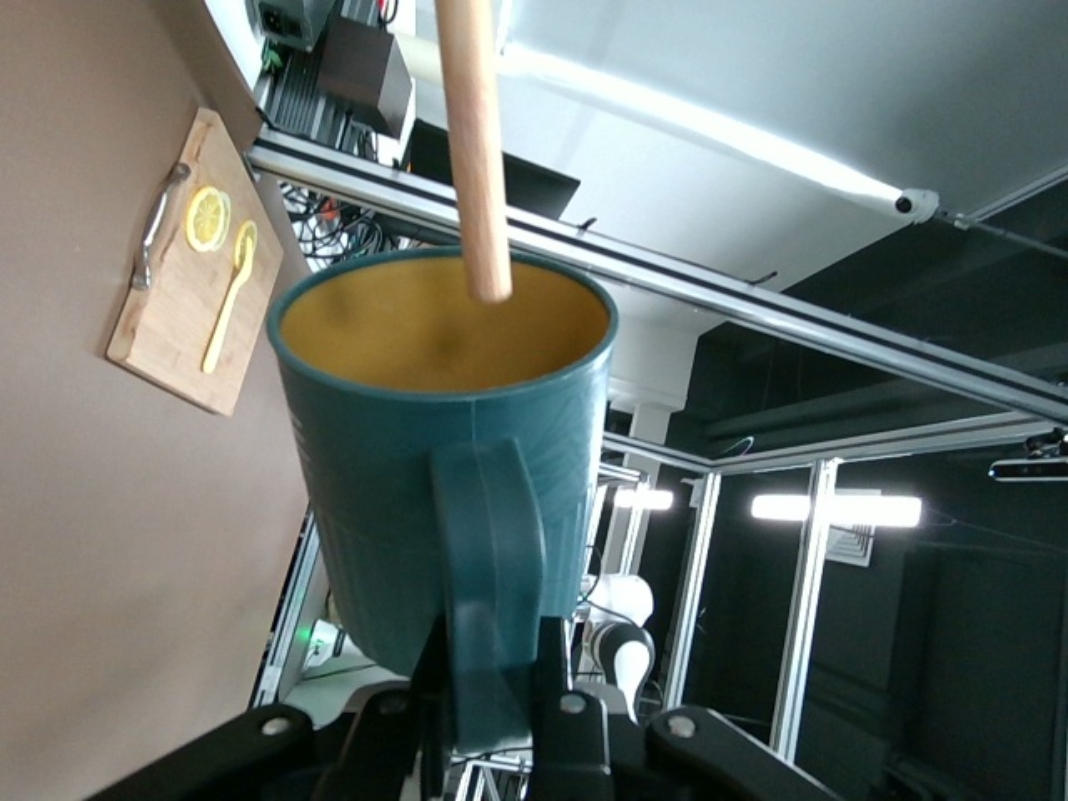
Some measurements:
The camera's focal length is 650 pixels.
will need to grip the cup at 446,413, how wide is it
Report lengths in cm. The cup at 446,413: about 6.2 cm.
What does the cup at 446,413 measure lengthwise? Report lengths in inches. Around 4.2 in, longest side.
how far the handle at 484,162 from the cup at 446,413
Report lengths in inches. It comes to 2.0 in.
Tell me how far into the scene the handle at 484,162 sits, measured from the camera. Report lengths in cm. Maybe 12.8 cm.
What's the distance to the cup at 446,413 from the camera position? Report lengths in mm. 114 mm.
